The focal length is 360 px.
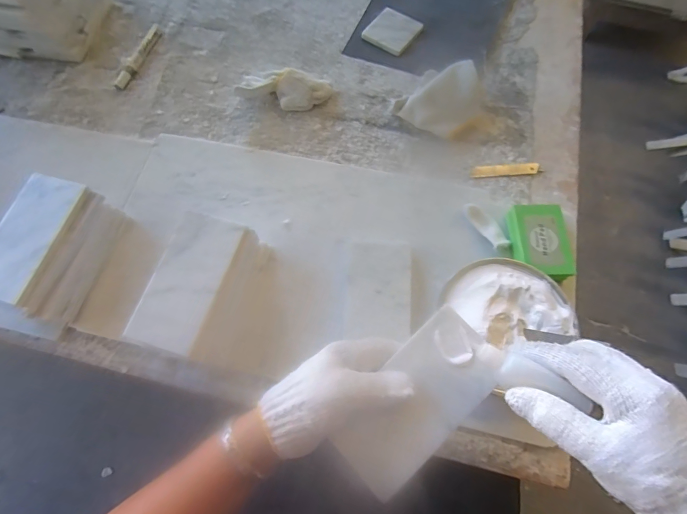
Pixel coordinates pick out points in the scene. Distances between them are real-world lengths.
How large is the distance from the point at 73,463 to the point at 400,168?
4.192 ft

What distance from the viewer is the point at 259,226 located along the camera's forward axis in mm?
492

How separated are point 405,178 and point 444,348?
289mm

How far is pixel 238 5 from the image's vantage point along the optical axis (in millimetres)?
659

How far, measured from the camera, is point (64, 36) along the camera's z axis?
59.8 cm

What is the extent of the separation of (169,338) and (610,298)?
142.4 centimetres

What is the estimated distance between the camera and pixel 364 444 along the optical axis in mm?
295

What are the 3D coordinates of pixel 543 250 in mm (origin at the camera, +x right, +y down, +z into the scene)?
(239, -8, 436)

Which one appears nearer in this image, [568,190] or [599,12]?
[568,190]

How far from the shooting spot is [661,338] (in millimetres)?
1319

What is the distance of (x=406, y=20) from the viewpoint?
615 mm

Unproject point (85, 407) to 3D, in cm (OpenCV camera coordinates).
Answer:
(-79.7, 46.4, 112.6)

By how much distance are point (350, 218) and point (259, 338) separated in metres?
0.199

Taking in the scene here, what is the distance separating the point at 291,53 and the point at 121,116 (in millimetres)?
296

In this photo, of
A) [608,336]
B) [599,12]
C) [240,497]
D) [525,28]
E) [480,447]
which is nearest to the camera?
[240,497]

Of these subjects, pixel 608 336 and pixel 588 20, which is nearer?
pixel 608 336

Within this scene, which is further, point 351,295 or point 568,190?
point 568,190

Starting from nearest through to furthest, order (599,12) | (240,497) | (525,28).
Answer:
(240,497), (525,28), (599,12)

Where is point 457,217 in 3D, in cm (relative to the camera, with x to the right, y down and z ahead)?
(15.3, -5.3, 48.5)

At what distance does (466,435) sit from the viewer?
40.4 centimetres

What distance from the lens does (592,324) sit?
128.9cm

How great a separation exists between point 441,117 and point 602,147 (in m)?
1.214

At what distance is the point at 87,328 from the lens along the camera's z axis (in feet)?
1.498
